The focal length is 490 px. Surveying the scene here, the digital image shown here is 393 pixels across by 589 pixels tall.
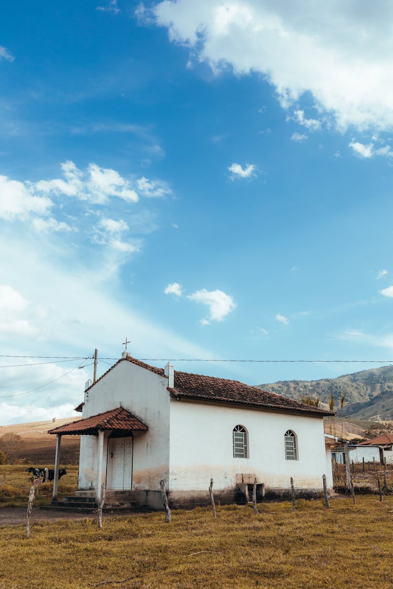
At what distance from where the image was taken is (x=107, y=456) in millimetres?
21719

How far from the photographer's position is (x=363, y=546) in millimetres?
11250

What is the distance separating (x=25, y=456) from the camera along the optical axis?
4834cm

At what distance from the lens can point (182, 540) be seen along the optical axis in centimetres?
1230

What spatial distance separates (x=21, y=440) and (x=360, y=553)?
5711 centimetres

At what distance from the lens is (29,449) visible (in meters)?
53.4

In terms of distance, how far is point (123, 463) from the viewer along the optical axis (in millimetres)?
21266

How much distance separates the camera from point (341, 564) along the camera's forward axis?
978 cm

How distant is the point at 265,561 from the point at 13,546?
623 cm

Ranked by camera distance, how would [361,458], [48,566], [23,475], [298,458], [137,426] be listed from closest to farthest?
[48,566] → [137,426] → [298,458] → [23,475] → [361,458]

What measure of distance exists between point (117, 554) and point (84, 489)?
12556 millimetres

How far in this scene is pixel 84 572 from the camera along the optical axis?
9.84 meters

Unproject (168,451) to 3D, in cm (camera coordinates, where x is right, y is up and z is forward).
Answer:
(-110, -617, 1909)

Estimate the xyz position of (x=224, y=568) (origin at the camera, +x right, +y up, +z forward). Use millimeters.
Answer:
(560, -5486, 9719)

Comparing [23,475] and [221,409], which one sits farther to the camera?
[23,475]

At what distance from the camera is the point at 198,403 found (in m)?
20.6

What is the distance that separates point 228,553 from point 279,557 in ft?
3.82

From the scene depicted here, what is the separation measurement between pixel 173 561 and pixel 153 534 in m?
3.19

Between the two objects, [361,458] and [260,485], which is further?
[361,458]

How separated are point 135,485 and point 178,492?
2331 millimetres

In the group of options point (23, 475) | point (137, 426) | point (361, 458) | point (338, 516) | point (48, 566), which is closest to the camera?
point (48, 566)

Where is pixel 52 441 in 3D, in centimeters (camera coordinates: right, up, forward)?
(-1852, -1882, 6241)

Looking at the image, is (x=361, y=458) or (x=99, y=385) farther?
(x=361, y=458)
